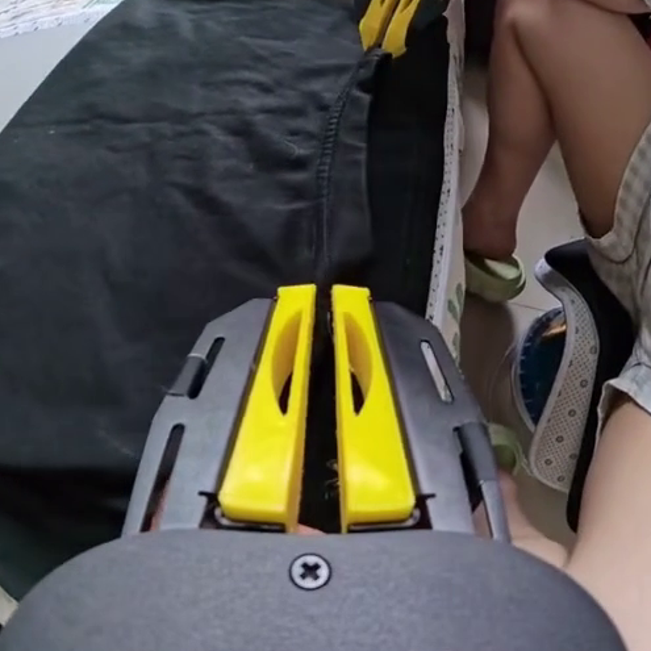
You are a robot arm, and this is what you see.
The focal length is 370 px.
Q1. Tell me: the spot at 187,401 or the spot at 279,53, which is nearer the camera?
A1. Going with the spot at 187,401.

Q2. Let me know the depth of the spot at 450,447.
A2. The spot at 450,447 sits about 2.9 inches away.

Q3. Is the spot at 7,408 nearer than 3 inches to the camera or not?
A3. No

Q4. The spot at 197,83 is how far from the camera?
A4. That's 9.7 inches.

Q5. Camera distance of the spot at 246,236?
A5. 8.2 inches or so.

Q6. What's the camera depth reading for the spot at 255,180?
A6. Depth: 8.7 inches.

